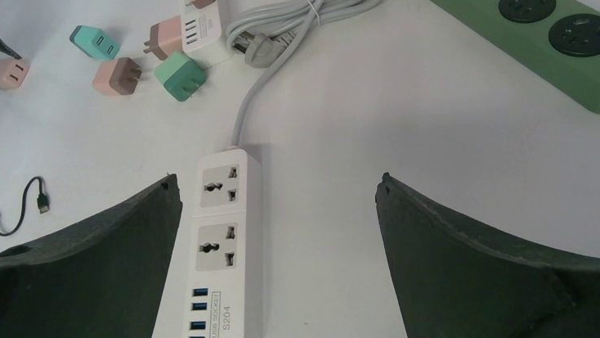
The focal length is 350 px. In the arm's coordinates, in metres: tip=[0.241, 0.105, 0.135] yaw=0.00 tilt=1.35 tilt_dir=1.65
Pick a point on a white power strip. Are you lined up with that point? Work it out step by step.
White power strip: pixel (222, 315)
Spot straight below the gripper: (342, 237)
Error right in the image ≈ -0.081 m
Error up in the image ≈ -0.053 m
Image right, in the arm's axes = (cos(yaw), sin(yaw)) = (cos(0.00), sin(0.00)) = (1.000, 0.000)
Image up, in the arm's axes = (-sin(yaw), cos(yaw)) = (0.000, 1.000)
Move = error right * image right + error up * image up = -0.081 * (1.000, 0.000) + (-0.053) * (0.000, 1.000) = (-0.081, -0.053) m
Target = tip + move = (0.241, 0.105) + (-0.081, -0.053) = (0.160, 0.052) m
Length of the move = sqrt((-0.081)^2 + (-0.053)^2) = 0.097 m
Lined up (within 0.02 m)? 0.097 >= 0.02, so no
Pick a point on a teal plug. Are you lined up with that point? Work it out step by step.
Teal plug: pixel (179, 74)
Spot straight below the gripper: (342, 237)
Error right in the image ≈ -0.156 m
Error up in the image ≈ 0.177 m
Image right, in the arm's axes = (cos(yaw), sin(yaw)) = (cos(0.00), sin(0.00)) = (1.000, 0.000)
Image up, in the arm's axes = (-sin(yaw), cos(yaw)) = (0.000, 1.000)
Move = error right * image right + error up * image up = -0.156 * (1.000, 0.000) + 0.177 * (0.000, 1.000) = (-0.156, 0.177) m
Target = tip + move = (0.241, 0.105) + (-0.156, 0.177) = (0.085, 0.282) m
Length of the move = sqrt((-0.156)^2 + 0.177^2) = 0.236 m
Lined up (within 0.02 m)? 0.236 >= 0.02, so no
